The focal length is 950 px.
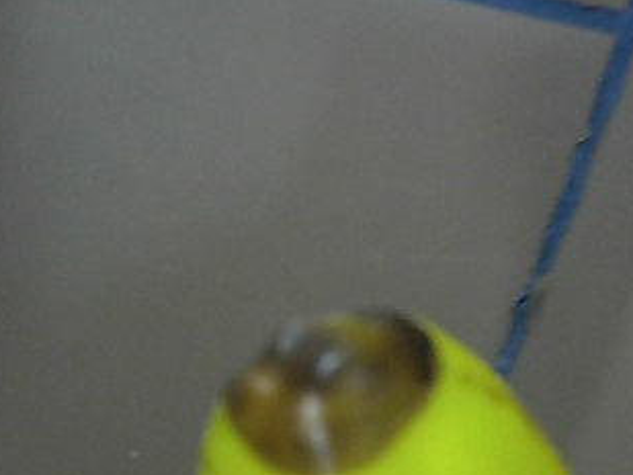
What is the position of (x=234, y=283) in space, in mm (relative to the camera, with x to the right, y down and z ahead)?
(-39, 22, 456)

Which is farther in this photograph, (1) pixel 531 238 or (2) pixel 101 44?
(2) pixel 101 44

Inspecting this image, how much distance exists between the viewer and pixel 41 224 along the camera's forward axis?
0.537m

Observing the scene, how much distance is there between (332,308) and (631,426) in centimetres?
14.0

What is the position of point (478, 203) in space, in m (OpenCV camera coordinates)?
(0.067, -0.014, 0.390)

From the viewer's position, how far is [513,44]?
0.390 meters

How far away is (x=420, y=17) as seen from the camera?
0.416 metres

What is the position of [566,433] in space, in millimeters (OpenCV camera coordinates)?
(96, 75, 358)

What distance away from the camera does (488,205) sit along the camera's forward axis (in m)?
0.387

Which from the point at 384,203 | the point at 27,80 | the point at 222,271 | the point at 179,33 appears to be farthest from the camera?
the point at 27,80

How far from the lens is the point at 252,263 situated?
451 mm

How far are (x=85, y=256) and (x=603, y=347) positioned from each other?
0.284m

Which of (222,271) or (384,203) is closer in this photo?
(384,203)

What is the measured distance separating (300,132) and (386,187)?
0.055 meters

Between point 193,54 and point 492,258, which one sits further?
point 193,54

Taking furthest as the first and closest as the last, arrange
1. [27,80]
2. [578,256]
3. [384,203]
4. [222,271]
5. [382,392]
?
[27,80] → [222,271] → [384,203] → [578,256] → [382,392]

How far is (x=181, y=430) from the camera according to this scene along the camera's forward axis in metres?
0.464

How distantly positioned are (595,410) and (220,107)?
234 mm

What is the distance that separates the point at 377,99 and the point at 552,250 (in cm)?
10.8

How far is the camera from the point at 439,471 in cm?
10.4

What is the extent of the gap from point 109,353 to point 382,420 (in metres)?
0.411

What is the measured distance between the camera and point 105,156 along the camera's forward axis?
20.28 inches

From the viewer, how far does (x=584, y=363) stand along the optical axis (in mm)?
357
